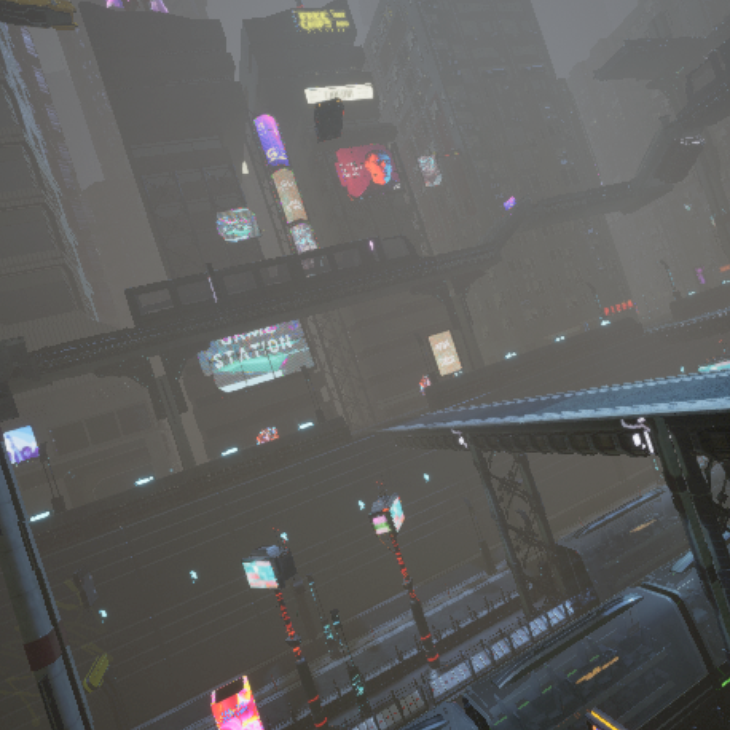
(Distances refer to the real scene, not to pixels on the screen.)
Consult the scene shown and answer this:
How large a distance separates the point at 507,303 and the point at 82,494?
1834 inches

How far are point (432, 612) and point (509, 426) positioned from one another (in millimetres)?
17582

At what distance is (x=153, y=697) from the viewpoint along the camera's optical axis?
1339 inches

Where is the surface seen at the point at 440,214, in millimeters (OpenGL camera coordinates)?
(10209, 19728, -66234)

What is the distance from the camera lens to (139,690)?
33837 millimetres

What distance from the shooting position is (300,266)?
40809 millimetres

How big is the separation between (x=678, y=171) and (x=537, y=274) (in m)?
17.6

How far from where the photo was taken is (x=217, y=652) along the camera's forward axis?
116 ft

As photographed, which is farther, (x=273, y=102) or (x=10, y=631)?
(x=273, y=102)

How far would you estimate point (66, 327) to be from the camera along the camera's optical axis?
49.6 metres

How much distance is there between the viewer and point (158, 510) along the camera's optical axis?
36004mm

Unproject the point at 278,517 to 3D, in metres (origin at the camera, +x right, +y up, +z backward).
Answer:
(-5.99, -10.88, -37.20)

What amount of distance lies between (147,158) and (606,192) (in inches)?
1765

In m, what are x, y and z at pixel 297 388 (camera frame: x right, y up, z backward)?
(-6.19, -2.21, -49.62)

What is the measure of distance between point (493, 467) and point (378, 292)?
17.9 m

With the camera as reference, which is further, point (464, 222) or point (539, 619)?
point (464, 222)

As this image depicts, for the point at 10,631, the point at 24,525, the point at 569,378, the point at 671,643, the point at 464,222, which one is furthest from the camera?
the point at 464,222

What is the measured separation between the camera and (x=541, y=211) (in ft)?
156

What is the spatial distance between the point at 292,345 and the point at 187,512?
62.5 feet

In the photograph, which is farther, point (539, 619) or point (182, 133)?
point (182, 133)

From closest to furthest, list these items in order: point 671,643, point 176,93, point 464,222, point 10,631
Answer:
point 671,643 → point 10,631 → point 176,93 → point 464,222

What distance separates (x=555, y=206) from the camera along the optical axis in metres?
48.4

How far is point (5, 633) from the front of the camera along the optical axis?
32.5 m
